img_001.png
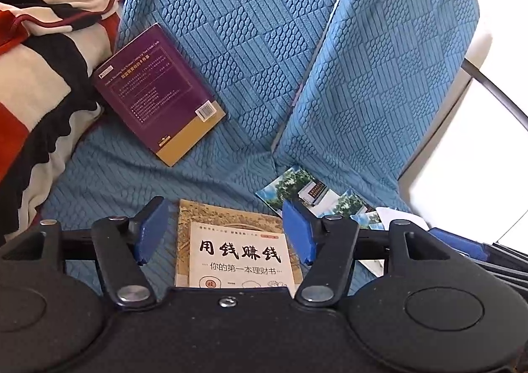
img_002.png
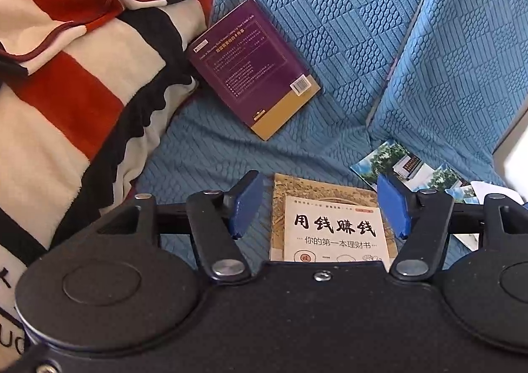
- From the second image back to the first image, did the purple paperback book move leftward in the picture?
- yes
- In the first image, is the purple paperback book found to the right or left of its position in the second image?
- left
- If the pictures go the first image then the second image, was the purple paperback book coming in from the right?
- no
